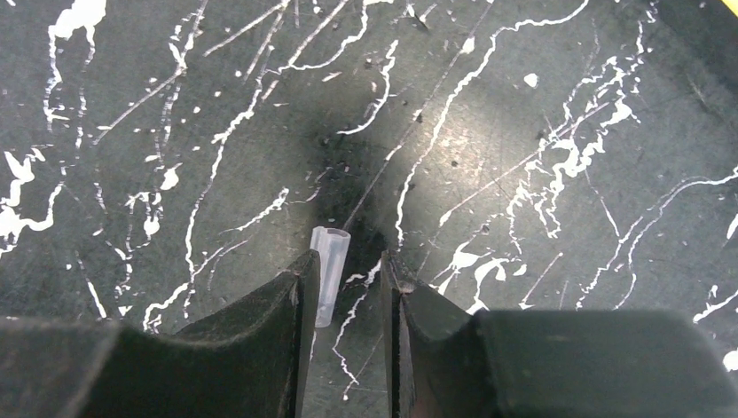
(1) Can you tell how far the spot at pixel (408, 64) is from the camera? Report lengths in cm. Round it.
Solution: 14
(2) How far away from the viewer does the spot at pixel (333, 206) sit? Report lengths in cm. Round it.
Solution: 16
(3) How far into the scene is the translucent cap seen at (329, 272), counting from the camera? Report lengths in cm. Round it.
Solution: 16
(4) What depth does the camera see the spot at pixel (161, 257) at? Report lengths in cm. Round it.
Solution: 16
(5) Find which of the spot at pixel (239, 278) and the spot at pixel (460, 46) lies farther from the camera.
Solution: spot at pixel (239, 278)
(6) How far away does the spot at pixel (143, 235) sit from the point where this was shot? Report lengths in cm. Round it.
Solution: 16
